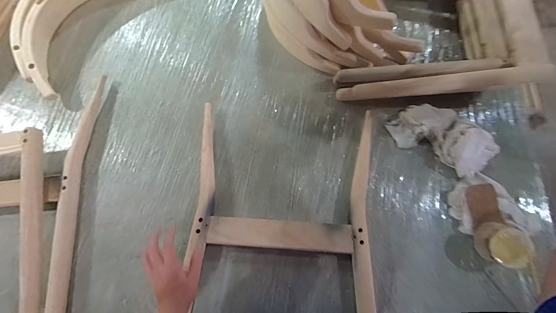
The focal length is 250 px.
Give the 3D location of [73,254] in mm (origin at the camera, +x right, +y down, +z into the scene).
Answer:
(-464, 221, 575)

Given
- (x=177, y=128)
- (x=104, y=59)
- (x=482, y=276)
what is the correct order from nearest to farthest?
(x=482, y=276), (x=177, y=128), (x=104, y=59)

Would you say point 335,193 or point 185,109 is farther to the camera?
point 185,109

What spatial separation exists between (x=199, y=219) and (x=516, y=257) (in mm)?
663

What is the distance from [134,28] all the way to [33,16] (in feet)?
0.857

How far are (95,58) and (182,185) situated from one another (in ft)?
1.665

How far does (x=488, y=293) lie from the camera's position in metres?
0.519

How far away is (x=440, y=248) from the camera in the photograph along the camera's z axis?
55.8 cm

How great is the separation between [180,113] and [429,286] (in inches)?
28.57

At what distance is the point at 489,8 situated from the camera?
0.675 m

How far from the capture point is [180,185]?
24.81 inches

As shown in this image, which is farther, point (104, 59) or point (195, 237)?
point (104, 59)

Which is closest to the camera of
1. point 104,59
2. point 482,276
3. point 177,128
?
point 482,276

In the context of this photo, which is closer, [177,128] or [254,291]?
[254,291]

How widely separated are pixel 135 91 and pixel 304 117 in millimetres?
488

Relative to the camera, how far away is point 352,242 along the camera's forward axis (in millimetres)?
542

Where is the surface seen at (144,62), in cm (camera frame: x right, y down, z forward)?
(-40.2, -28.2, 76.3)

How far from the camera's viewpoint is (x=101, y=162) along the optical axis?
25.58 inches

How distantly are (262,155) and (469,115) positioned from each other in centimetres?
54.8

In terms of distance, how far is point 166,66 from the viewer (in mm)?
754

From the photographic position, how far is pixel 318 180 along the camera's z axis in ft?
2.042

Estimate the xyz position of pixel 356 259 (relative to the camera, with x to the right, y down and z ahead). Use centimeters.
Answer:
(16.5, 21.6, 53.4)

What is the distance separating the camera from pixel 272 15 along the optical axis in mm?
718
